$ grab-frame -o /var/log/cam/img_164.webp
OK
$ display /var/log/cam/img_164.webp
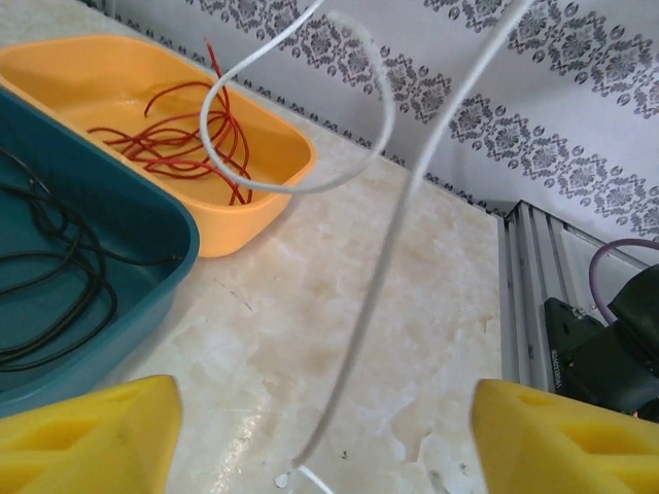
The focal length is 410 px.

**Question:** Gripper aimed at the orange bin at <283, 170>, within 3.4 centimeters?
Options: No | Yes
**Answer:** No

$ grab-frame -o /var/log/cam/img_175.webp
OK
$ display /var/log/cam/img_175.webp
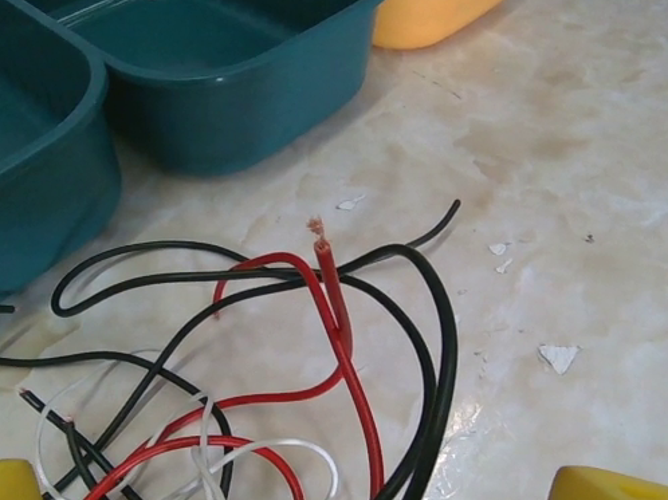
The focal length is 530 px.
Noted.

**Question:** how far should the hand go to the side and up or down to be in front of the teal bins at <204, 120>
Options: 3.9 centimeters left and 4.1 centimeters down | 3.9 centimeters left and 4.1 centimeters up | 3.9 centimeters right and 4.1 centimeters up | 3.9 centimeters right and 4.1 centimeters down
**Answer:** 3.9 centimeters left and 4.1 centimeters up

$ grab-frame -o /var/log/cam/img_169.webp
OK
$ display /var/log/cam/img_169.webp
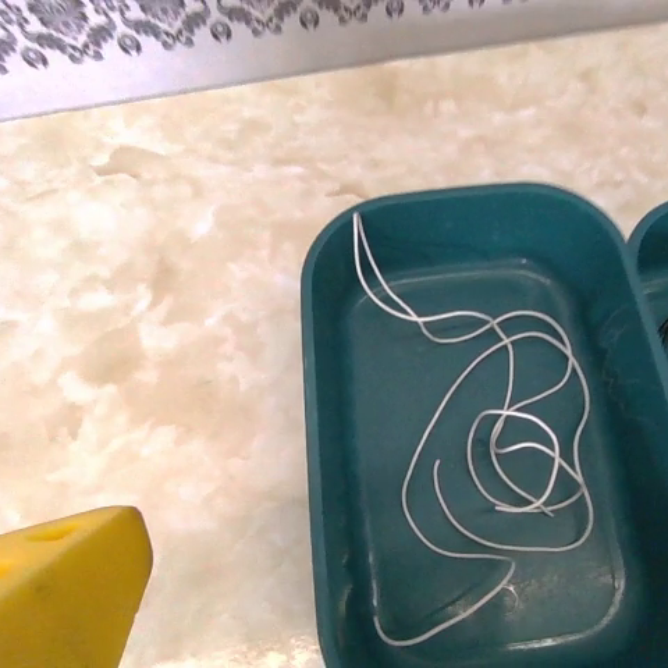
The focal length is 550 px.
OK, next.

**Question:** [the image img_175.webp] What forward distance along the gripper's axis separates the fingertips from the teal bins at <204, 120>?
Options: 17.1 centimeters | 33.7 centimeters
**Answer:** 17.1 centimeters

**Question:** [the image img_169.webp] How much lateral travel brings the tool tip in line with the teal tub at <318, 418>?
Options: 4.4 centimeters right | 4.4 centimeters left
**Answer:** 4.4 centimeters left

